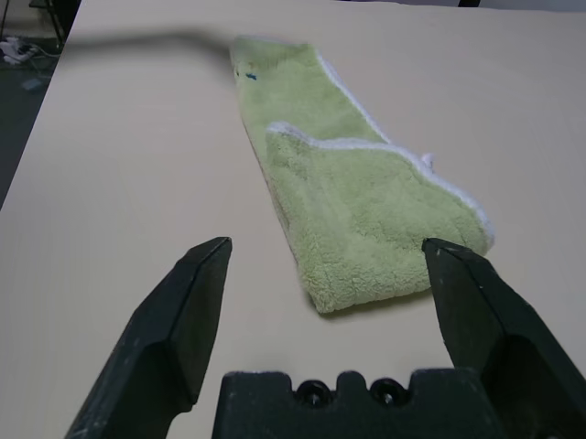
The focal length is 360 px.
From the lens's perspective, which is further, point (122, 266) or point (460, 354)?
point (122, 266)

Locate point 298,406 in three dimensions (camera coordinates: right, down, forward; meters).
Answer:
(0.002, 0.032, 0.061)

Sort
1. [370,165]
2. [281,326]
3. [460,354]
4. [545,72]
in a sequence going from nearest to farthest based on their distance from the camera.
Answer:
[460,354]
[281,326]
[370,165]
[545,72]

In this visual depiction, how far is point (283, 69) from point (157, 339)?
1.208 feet

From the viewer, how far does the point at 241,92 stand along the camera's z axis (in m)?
0.360

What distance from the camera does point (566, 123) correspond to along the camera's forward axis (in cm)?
43.4

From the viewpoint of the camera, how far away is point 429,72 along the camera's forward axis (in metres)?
0.489

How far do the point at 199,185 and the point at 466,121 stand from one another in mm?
310

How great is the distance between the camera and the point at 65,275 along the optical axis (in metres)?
0.202

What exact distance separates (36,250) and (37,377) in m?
0.080

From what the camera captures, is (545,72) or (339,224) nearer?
(339,224)

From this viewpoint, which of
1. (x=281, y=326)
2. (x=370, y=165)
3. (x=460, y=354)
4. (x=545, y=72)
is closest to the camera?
(x=460, y=354)

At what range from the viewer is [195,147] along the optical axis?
0.300 metres

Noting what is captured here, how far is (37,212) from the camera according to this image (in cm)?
23.2

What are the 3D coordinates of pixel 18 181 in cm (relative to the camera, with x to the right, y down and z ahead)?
(-18.9, -2.7, 24.9)

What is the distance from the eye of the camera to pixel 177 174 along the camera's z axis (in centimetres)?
27.4

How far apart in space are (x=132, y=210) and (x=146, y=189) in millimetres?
22

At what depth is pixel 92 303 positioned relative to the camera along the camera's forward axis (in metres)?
0.193

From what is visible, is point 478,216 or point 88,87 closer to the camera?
point 478,216

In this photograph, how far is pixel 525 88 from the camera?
0.497 meters

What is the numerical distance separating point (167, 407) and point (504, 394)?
0.076 meters

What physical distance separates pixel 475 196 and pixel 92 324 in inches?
11.64

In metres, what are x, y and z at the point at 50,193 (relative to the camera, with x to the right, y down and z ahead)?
(-0.163, -0.018, 0.245)
